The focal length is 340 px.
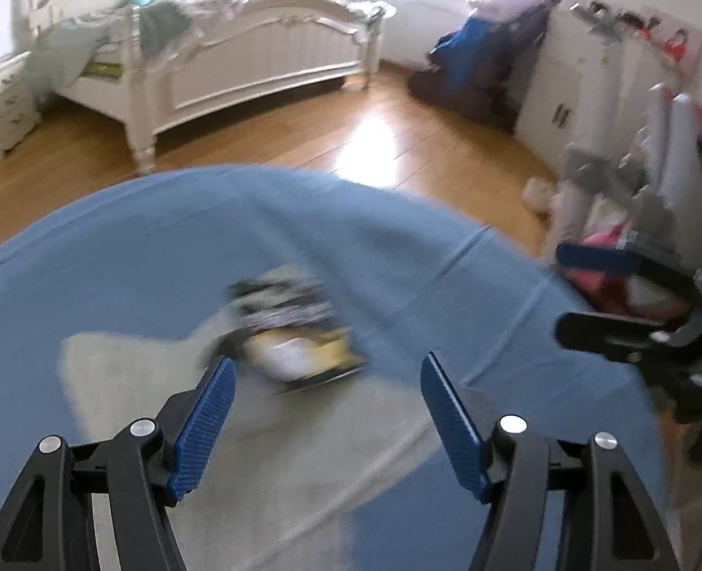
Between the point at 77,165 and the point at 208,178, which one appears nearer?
the point at 208,178

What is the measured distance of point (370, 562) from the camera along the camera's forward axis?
11.2cm

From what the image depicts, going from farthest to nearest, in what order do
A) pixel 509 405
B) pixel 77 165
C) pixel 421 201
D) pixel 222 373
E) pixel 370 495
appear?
1. pixel 77 165
2. pixel 421 201
3. pixel 509 405
4. pixel 370 495
5. pixel 222 373

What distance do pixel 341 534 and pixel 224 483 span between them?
55 millimetres

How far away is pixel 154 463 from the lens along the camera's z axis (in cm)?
6.2

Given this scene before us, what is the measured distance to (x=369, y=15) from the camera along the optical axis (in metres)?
1.799

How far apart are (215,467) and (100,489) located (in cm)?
7.8

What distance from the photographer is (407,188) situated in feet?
4.545

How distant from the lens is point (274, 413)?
5.88 inches

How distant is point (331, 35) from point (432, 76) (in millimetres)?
929

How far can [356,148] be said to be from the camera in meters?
1.559

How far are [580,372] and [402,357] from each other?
0.422 ft

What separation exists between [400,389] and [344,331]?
1.71 inches

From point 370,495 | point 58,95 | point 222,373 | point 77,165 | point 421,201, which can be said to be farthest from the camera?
point 58,95

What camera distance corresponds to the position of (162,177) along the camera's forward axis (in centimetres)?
23.7

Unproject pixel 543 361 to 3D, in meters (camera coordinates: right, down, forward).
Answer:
(0.124, 0.049, 0.191)

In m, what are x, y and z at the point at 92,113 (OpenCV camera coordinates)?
(-1.698, -1.136, 1.561)

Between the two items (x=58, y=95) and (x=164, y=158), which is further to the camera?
(x=58, y=95)

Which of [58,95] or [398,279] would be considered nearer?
[398,279]

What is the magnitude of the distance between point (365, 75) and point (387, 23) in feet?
3.651

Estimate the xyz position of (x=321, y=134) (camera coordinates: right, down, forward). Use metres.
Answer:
(-0.140, -0.766, 1.609)

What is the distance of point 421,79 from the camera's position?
2.278m

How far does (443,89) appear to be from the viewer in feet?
7.159
